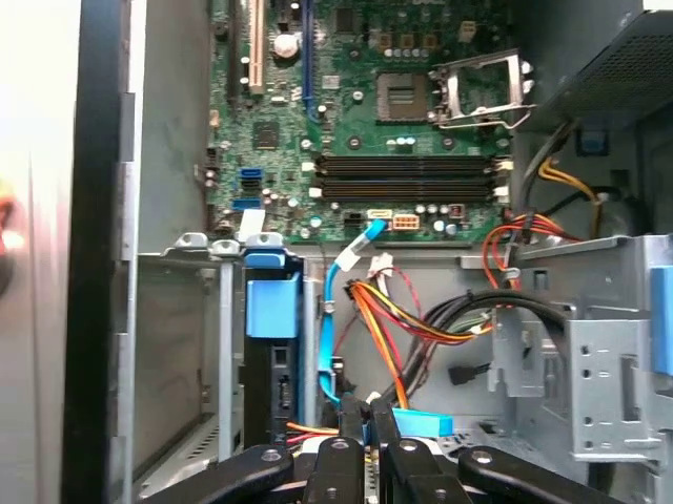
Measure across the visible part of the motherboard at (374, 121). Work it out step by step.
True size ≈ 23.2 cm
Edges: (209, 119), (504, 123)
Size in pixels = √((504 - 209)² + (123 - 119)²) = 295 px
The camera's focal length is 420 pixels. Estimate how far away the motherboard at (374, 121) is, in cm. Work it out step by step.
Depth = focal length · true size / size in pixels = 420 · 23.2 / 295 = 33.0 cm
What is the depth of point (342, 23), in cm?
34.0
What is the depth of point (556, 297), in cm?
26.0
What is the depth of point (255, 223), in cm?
27.3
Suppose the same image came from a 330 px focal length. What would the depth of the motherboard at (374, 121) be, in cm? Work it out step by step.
Depth = focal length · true size / size in pixels = 330 · 23.2 / 295 = 26.0 cm
